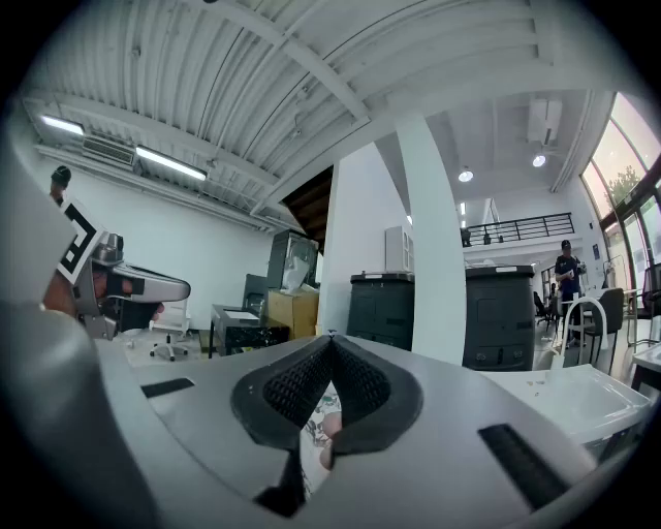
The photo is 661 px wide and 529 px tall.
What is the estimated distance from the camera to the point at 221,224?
3.12 meters

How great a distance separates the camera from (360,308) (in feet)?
3.79

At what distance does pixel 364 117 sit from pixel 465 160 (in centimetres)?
417.5

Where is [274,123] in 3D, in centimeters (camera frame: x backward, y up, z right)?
(-142.7, 159.3, -68.2)

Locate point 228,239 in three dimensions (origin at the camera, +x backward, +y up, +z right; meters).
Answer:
(-3.227, 0.470, -2.401)

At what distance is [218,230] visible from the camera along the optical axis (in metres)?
3.06

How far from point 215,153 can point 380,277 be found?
8.134ft

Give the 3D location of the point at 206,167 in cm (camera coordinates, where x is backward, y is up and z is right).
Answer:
(-195.8, 152.4, -210.2)

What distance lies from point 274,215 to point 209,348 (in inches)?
114.70

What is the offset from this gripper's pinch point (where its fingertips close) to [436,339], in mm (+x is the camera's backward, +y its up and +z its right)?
(-422, -273, 430)

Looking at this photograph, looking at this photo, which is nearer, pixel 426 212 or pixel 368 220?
pixel 426 212

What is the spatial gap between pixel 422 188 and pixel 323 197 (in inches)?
79.65

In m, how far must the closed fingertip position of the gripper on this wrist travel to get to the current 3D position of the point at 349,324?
1.19

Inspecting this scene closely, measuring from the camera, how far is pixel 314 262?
242.8cm

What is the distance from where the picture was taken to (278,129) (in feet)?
4.96

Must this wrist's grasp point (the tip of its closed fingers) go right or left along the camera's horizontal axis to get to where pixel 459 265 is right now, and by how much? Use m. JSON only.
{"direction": "right", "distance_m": 0.523}

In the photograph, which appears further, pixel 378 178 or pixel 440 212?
pixel 378 178

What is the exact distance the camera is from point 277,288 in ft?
6.57

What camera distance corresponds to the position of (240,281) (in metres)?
3.30

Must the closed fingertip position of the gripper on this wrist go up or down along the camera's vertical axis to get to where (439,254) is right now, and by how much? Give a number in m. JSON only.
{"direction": "up", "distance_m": 0.074}

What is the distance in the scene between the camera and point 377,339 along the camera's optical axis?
100.2 centimetres

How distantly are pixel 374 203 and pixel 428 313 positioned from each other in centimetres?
194.5

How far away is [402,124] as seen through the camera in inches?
33.96

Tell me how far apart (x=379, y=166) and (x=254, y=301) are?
369.5cm

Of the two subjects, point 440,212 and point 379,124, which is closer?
point 440,212

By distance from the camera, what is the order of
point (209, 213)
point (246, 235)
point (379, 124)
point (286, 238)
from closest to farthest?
point (379, 124)
point (286, 238)
point (209, 213)
point (246, 235)

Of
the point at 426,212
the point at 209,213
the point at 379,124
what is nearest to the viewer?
the point at 426,212
